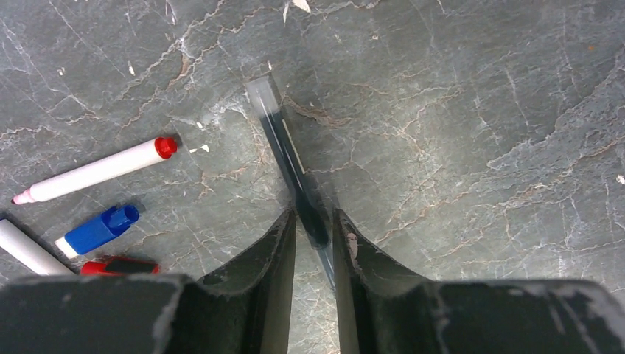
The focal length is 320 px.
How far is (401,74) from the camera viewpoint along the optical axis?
12.9 centimetres

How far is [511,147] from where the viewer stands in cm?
13.8

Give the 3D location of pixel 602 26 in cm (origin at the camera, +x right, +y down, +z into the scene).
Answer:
(10.9, -5.8, 12.1)

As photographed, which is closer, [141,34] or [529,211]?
[141,34]

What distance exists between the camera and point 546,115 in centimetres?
13.3

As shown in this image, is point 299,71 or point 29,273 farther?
point 29,273

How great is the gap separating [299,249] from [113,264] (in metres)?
0.093

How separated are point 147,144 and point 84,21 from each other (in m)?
0.053

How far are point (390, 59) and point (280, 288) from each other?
9.8 centimetres

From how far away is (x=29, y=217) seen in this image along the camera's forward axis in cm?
15.7

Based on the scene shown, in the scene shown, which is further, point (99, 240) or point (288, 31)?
point (99, 240)

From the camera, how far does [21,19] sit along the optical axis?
127 millimetres

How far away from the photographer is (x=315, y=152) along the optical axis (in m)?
0.141

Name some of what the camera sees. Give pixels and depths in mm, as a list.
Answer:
- white pen (96, 171): 139 mm
- blue pen cap (99, 228): 144 mm
- red pen cap (118, 265): 157 mm
- slim dark pen (291, 159): 140 mm

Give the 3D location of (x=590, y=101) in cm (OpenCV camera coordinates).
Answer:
(11.3, -3.2, 13.0)

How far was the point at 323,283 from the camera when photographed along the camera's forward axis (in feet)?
0.540

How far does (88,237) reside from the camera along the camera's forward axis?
146 millimetres

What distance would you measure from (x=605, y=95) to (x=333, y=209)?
122mm
